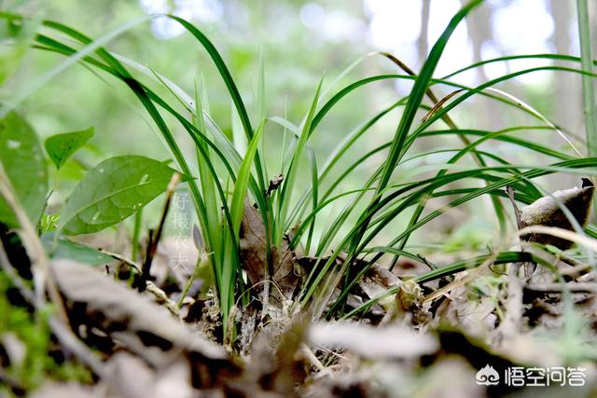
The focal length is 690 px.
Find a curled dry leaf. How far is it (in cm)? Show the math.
Location: (129, 316)
Opposite edges: (50, 266), (224, 363)
Size in the image = √((224 - 50)² + (363 - 266)²) = 199 px
Real size ≈ 7.1 cm
Distance = focal length · real size / size in the image = 690 · 7.1 / 199 = 24.6 cm
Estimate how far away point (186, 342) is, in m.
0.239
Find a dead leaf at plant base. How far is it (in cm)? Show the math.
Location: (260, 260)
Opposite edges: (244, 201), (289, 297)
Size in the image = √((289 - 244)² + (297 - 201)²) = 106 px
Real size ≈ 5.1 cm
Distance = focal length · real size / size in the image = 690 · 5.1 / 106 = 33.2 cm
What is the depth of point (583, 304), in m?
0.296
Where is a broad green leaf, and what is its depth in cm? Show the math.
Location: (113, 193)
Opposite edges: (60, 224), (164, 164)
Size in the image = √((164 - 60)² + (224 - 164)²) = 120 px
Real size ≈ 5.3 cm
Distance = focal length · real size / size in the image = 690 · 5.3 / 120 = 30.5 cm
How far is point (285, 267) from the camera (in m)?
0.334
